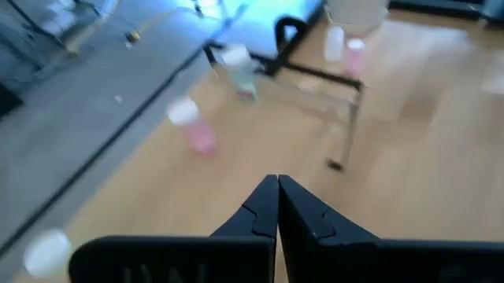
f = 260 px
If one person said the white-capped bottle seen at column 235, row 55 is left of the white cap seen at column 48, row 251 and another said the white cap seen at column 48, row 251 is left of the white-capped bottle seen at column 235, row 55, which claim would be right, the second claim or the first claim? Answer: the second claim
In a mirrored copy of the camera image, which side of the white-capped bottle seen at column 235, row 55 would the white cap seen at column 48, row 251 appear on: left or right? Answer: right
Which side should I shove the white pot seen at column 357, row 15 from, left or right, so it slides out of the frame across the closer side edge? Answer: left
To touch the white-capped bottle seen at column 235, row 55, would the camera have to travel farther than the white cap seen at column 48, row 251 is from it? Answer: yes
